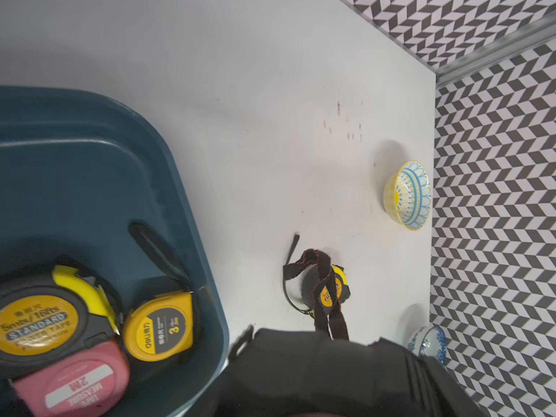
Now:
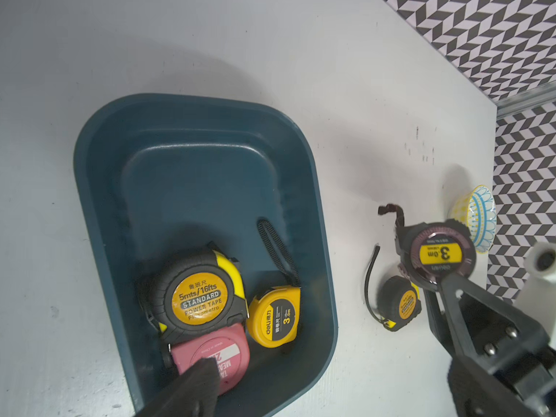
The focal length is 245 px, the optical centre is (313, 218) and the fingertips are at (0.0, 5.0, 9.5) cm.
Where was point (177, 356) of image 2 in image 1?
[23, 390]
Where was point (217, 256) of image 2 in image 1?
[54, 274]
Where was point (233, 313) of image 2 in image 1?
[92, 333]
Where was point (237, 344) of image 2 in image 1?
[109, 364]
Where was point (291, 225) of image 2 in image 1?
[172, 226]
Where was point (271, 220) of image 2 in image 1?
[149, 222]
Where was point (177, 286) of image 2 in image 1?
out of view
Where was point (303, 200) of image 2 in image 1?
[174, 198]
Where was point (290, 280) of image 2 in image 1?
[183, 284]
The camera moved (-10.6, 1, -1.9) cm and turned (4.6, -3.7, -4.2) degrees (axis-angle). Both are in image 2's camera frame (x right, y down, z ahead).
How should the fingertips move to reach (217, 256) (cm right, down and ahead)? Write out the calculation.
Match in image 1: (54, 274)
Lens distortion: small
With the camera's turn undone = (54, 274) rotated by (-4.6, 3.7, 4.2) degrees = (77, 273)
Disparity in x = 77 - 217 = -140 px
Pixels from centre = 77 - 313 = -236 px
Depth = (focal length * move right - pixels from centre * move ahead) / disparity = (245 * (-10.6) - (-236) * (-1.9)) / (-140) = (-2597 - 448.4) / (-140) = -3045.4 / (-140) = 21.8 cm
Right of the camera: about -8.6 cm
Down from the camera: about 3.2 cm
Offset = (right, down, depth) - fingertips = (-8.6, 3.2, 21.8) - (0.0, 5.0, 9.5) = (-8.6, -1.8, 12.3) cm
Between the fingers? no
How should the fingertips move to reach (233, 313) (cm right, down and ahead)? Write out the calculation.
Match in image 1: (92, 333)
Lens distortion: small
With the camera's turn undone = (92, 333) rotated by (-4.6, 3.7, 4.2) degrees = (103, 335)
Disparity in x = 103 - 233 = -130 px
Pixels from centre = 103 - 313 = -210 px
Depth = (focal length * move right - pixels from centre * move ahead) / disparity = (245 * (-10.6) - (-210) * (-1.9)) / (-130) = (-2597 - 399) / (-130) = -2996 / (-130) = 23.0 cm
Right of the camera: about -7.6 cm
Down from the camera: about 8.4 cm
Offset = (right, down, depth) - fingertips = (-7.6, 8.4, 23.0) - (0.0, 5.0, 9.5) = (-7.6, 3.4, 13.5) cm
Between the fingers? no
